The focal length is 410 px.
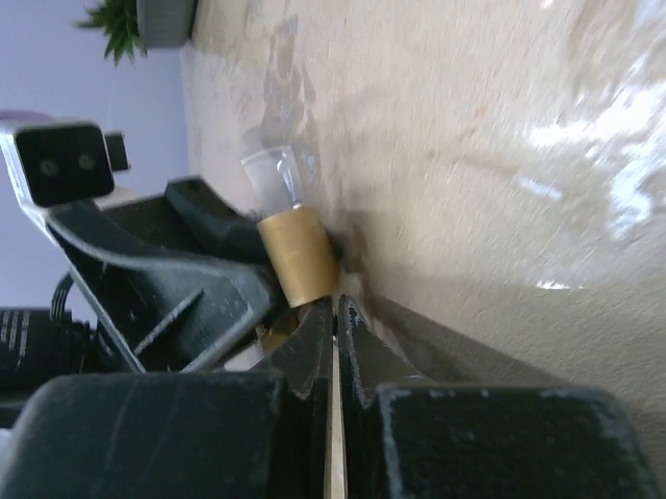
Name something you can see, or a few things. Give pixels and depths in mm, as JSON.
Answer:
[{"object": "padlock", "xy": [299, 255], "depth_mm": 141}]

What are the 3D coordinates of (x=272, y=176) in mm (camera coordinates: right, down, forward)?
(-41, -48, 245)

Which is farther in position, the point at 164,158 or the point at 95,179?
the point at 164,158

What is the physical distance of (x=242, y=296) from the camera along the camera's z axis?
14.7 cm

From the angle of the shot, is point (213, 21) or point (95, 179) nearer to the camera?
point (95, 179)

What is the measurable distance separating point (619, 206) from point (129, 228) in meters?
0.210

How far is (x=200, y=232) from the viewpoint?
217mm

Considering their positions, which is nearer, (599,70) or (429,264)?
(599,70)

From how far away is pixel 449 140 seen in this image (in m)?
0.110

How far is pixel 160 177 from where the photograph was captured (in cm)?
70.3

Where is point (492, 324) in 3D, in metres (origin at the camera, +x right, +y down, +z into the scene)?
(0.038, 0.017, 0.102)

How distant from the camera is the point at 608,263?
75 millimetres

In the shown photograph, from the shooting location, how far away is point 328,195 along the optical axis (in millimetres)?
185

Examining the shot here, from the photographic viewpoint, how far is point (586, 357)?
0.080 m

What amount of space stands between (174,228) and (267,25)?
131mm

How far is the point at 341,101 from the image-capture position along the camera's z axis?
164 millimetres

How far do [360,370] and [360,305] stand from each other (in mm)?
87

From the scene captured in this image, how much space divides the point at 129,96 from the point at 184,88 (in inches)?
3.87
